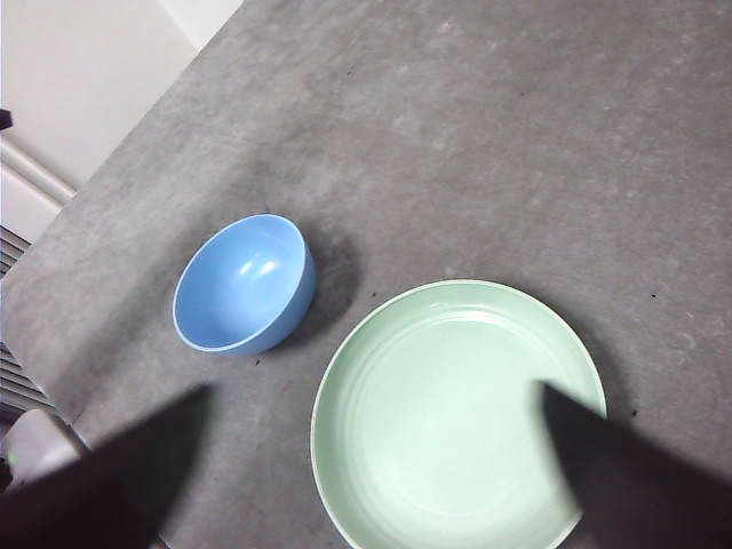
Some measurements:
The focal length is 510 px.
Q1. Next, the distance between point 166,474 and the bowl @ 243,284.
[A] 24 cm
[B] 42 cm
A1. B

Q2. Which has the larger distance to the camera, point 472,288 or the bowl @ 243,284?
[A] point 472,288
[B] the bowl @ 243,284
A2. B

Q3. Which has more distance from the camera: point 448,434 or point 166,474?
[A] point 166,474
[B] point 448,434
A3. B

